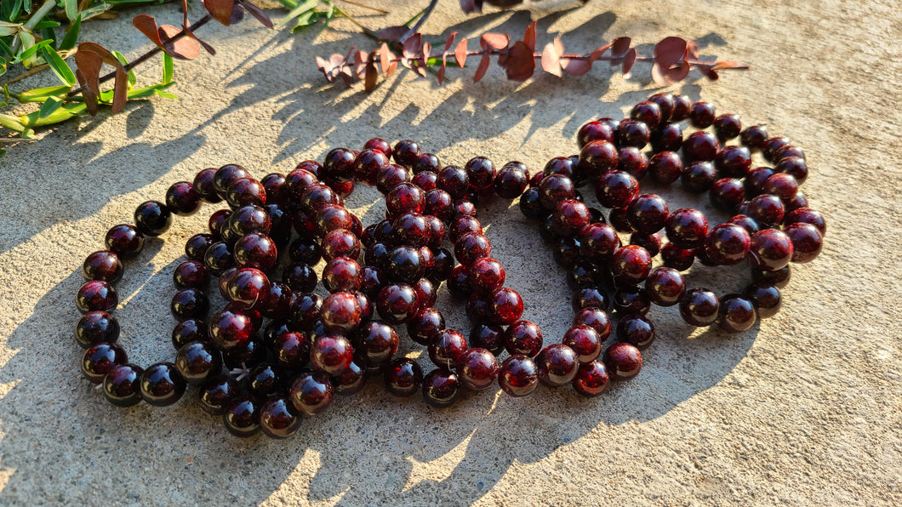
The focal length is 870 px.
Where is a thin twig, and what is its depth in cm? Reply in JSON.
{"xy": [147, 54], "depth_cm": 25.9}
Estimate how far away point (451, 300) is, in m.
0.25
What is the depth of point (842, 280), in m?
0.26
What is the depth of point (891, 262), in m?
0.26
